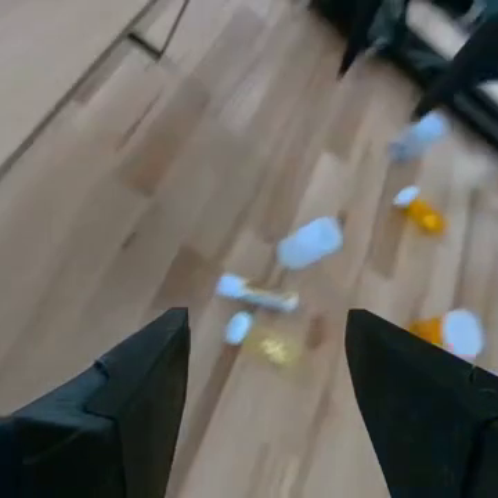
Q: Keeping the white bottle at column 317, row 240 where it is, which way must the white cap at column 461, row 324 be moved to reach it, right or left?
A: Left
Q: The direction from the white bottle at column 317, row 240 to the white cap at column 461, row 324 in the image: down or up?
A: Down
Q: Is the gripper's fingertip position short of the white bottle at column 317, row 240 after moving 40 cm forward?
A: No
